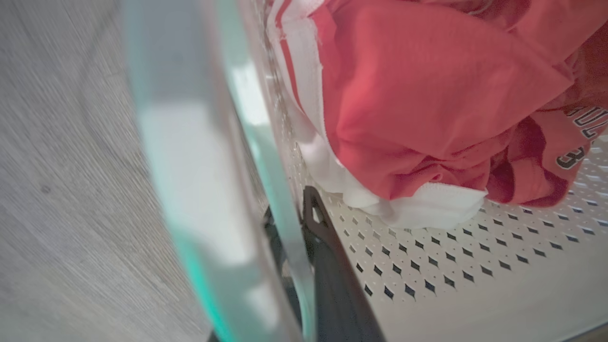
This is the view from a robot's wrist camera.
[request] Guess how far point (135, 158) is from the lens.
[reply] 252mm
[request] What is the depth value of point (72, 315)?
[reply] 340mm
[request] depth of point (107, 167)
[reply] 250mm
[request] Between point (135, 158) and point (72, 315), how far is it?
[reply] 312mm
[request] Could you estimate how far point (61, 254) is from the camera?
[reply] 287mm
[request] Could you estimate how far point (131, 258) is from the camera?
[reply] 312mm
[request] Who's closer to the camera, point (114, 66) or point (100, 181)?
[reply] Point (114, 66)
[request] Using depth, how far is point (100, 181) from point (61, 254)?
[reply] 134mm
